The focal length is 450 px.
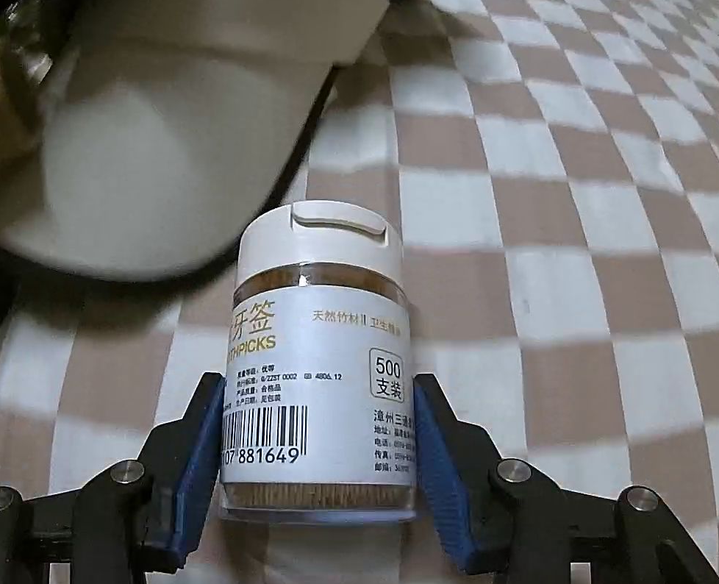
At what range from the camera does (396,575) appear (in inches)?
4.53

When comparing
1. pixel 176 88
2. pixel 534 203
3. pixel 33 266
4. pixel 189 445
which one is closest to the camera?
pixel 189 445

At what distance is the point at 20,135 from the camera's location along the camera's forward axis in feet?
0.391

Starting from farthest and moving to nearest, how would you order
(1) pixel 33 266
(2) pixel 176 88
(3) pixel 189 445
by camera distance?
(2) pixel 176 88 > (1) pixel 33 266 > (3) pixel 189 445

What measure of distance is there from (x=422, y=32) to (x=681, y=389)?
23.5 cm

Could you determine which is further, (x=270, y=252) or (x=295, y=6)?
(x=295, y=6)

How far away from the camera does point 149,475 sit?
70 mm

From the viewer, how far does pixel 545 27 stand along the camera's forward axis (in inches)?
10.19

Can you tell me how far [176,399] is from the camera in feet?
0.443

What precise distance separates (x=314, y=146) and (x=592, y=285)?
0.132m

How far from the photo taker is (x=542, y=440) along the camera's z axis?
0.135m

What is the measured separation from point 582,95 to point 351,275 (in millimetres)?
215

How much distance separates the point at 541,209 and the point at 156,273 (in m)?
0.156

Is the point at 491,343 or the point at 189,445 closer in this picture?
the point at 189,445

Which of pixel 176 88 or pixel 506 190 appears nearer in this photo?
pixel 176 88

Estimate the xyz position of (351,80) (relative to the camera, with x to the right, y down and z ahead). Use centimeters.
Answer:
(-0.3, -10.8, 21.6)

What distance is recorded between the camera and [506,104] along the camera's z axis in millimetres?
215

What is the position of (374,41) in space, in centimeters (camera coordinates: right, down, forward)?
(1.1, -14.3, 23.4)

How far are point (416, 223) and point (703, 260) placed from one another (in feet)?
0.472

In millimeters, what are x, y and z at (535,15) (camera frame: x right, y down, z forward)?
(131, -195, 266)

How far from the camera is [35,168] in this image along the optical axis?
0.426 ft

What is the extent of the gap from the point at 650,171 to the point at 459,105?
10.8 centimetres

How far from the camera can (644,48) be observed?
0.861 feet
